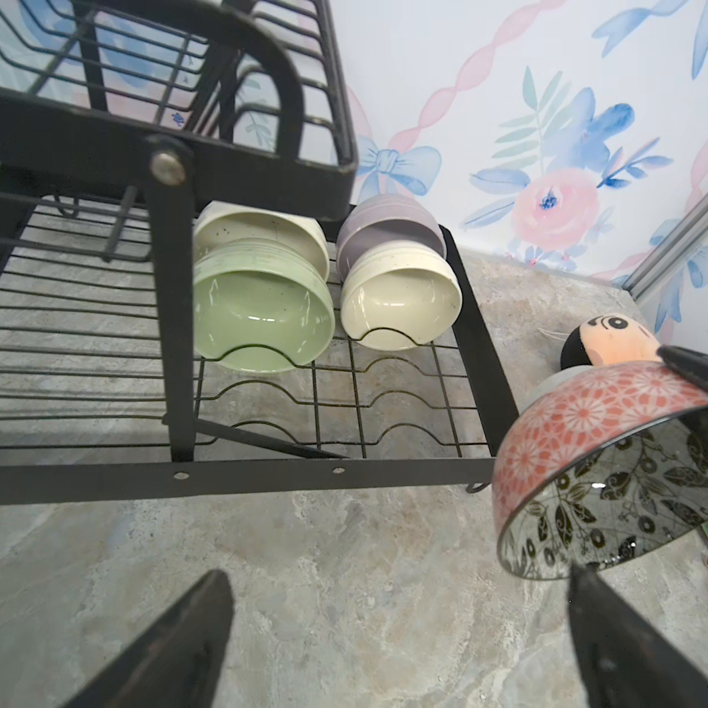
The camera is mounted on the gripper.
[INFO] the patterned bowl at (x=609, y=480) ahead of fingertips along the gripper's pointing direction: 0.098 m
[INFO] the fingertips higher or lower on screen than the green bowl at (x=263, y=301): lower
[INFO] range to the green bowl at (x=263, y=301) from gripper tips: 0.281 m
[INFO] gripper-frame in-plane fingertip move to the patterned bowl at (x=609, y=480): 0.110 m right / 0.060 m down
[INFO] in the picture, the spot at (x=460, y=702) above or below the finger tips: below
